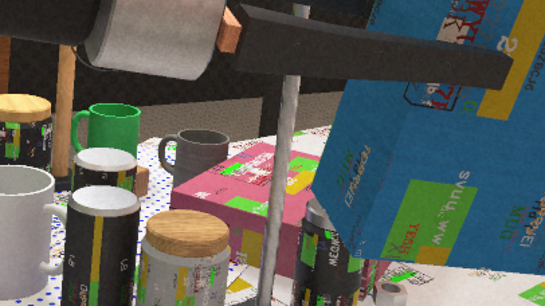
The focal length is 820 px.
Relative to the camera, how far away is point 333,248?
2.585 ft

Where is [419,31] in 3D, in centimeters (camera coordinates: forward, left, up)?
(34.2, -6.1, 5.1)

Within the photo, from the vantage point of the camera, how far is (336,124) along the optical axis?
0.403 metres

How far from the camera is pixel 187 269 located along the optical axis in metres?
0.699

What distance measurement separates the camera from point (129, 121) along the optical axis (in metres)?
1.088

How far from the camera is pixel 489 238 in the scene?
1.285 feet

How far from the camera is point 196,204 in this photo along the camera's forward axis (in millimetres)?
937

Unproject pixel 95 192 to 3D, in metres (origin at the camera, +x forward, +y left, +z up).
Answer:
(0.745, 0.161, -0.036)

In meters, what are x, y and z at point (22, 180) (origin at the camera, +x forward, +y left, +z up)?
(0.831, 0.257, -0.029)

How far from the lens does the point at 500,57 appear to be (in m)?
0.330

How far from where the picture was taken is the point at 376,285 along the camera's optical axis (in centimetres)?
89.0

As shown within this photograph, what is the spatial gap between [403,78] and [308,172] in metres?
0.758

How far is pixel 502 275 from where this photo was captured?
100.0 centimetres
